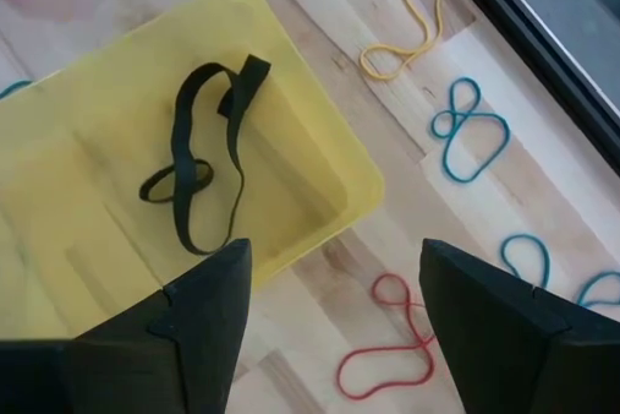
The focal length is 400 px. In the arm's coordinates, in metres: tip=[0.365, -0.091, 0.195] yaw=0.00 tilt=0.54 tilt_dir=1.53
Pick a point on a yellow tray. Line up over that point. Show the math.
Yellow tray: pixel (56, 249)
Spot straight below the gripper: (313, 263)
Error right in the image ≈ -0.193 m
Error up in the image ≈ 0.009 m
Image right, in the arm's axes = (cos(yaw), sin(yaw)) = (cos(0.00), sin(0.00)) = (1.000, 0.000)
Image up, in the arm's axes = (-sin(yaw), cos(yaw)) = (0.000, 1.000)
Move = error right × image right + error up × image up = -0.193 × (1.000, 0.000) + 0.009 × (0.000, 1.000) = (-0.193, 0.009) m
Target = tip + move = (0.365, -0.091) + (-0.193, 0.009) = (0.172, -0.082) m
Distance to move = √((-0.193)² + 0.009²) = 0.193 m
Lined up to begin with (within 0.02 m)? 0.193 ≥ 0.02, so no
